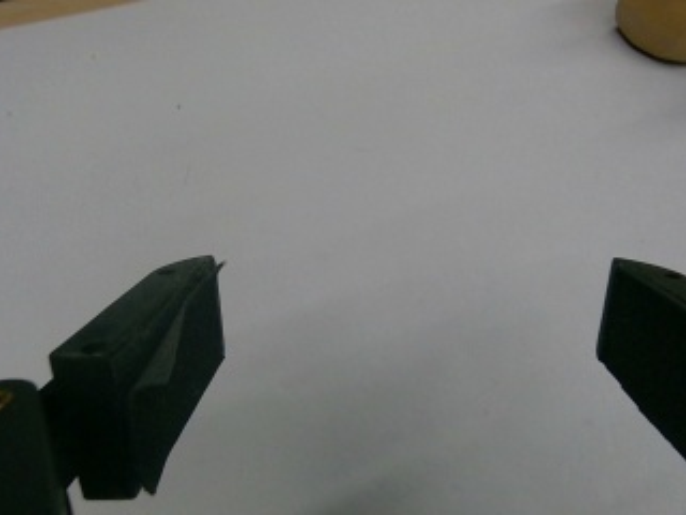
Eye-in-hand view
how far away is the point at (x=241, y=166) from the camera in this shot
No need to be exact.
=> Around 223 millimeters.
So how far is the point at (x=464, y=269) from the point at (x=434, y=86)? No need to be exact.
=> Around 124 millimeters.
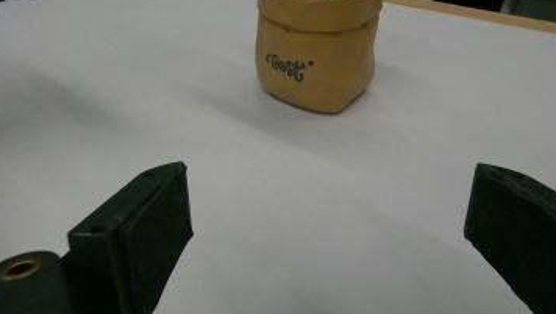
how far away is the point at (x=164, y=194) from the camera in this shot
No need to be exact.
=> Around 79 millimeters.
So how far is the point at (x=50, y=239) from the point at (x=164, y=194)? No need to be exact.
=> Around 129 millimeters.
